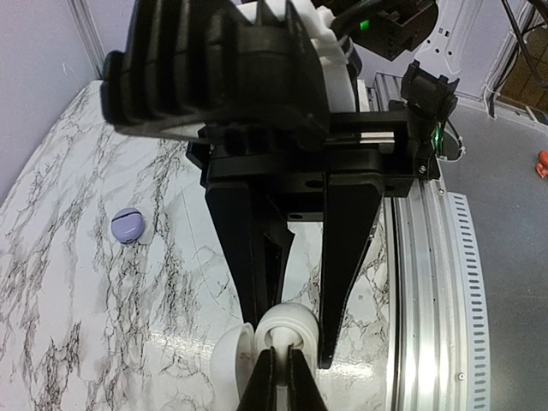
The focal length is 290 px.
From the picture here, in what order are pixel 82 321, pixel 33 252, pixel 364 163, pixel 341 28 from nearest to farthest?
pixel 341 28
pixel 364 163
pixel 82 321
pixel 33 252

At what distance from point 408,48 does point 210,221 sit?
1.009 ft

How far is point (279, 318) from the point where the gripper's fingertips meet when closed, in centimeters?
1.6

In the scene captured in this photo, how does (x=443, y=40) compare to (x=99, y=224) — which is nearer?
(x=443, y=40)

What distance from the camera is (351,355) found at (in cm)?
28.3

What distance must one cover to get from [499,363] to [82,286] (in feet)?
1.857

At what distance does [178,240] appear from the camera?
14.28 inches

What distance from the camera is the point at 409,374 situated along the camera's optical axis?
0.880ft

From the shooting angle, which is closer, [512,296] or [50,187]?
[512,296]

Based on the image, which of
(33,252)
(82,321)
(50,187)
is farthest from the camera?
(50,187)

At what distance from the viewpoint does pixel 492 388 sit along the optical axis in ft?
0.815

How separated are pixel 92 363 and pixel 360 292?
342 millimetres

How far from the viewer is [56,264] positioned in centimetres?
33.8

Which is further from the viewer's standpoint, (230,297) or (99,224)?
(99,224)

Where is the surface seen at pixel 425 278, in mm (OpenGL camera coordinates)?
(188, -86, -332)

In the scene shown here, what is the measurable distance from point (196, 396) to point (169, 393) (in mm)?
32

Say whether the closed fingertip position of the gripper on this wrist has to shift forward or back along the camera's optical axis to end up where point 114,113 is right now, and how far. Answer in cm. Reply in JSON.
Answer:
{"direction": "back", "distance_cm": 5.5}

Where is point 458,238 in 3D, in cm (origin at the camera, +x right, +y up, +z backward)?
(25.9, -3.9, -36.2)

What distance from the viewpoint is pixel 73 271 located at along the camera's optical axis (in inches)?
13.11

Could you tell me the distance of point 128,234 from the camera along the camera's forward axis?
348mm

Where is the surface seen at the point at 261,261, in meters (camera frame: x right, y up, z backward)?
(-0.007, -0.021, -0.119)

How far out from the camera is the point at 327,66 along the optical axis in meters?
0.079

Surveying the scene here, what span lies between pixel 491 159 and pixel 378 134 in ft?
1.696

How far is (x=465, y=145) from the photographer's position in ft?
1.545

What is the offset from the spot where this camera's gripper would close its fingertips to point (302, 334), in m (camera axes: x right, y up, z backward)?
(0.007, 0.009, -0.004)

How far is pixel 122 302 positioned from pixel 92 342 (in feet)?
0.223

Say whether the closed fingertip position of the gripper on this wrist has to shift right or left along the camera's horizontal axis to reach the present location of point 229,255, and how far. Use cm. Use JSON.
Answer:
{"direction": "left", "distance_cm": 2.1}
